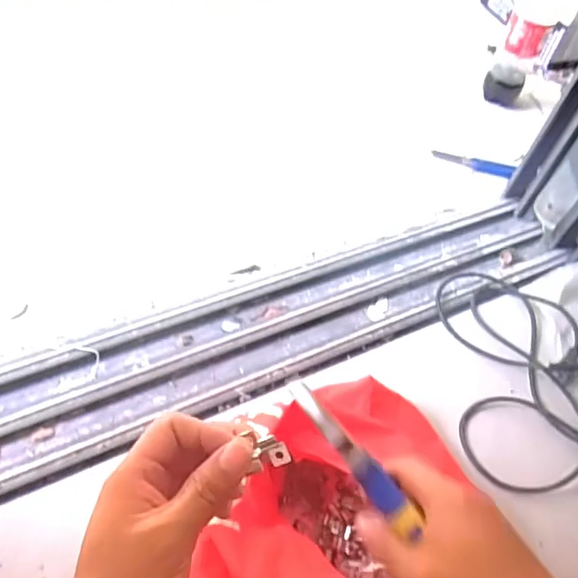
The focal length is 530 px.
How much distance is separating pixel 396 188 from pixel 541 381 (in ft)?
1.388

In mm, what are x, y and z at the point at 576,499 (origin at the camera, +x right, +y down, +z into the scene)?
(342, 250, 631)

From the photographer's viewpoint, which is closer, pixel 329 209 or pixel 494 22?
pixel 329 209

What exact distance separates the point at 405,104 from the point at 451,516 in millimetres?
1007

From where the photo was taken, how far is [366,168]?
1.010 m

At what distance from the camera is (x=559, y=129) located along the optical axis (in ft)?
2.695

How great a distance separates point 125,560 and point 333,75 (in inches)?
47.96

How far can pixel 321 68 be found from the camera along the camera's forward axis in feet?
4.230

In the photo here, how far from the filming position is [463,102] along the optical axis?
1.158 metres

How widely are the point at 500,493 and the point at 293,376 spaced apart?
0.282 metres

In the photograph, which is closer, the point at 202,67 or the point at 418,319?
the point at 418,319

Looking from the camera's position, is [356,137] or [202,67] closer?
[356,137]

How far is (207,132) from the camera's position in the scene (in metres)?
1.067

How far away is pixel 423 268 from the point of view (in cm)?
83.8

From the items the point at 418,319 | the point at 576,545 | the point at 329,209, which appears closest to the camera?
the point at 576,545

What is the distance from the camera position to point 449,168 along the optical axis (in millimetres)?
1013

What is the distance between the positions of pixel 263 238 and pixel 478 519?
628 mm

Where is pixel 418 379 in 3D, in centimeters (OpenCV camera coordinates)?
(17.4, 12.2, 71.5)

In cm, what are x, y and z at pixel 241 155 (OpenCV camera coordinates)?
(-9.3, -26.2, 104.0)

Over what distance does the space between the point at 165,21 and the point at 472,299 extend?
1.001 metres

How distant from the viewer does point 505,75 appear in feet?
3.708

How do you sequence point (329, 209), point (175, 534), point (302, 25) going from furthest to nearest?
1. point (302, 25)
2. point (329, 209)
3. point (175, 534)

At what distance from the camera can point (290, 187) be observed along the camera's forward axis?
97.8cm
